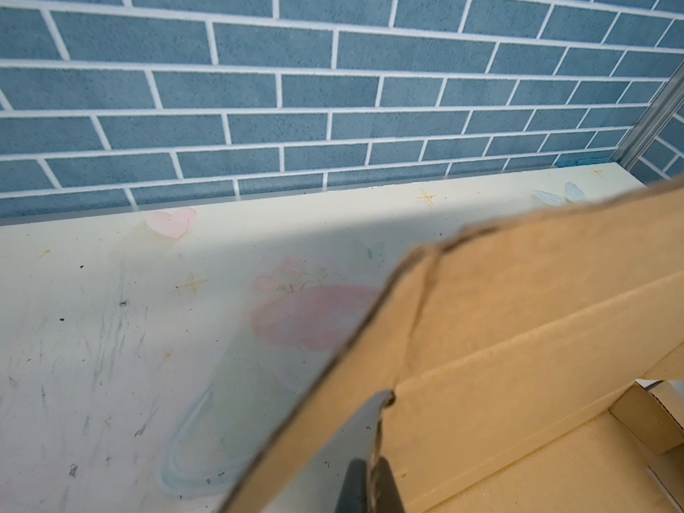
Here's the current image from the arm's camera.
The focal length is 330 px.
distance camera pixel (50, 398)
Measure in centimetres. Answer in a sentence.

That's 26.7 cm.

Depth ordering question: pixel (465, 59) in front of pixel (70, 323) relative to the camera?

No

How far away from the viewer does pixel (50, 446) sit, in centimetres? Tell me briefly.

About 24.5 cm from the camera.

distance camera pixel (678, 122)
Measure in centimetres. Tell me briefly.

Close to 59.4 cm.

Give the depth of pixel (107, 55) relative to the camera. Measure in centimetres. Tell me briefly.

Close to 33.6 cm.

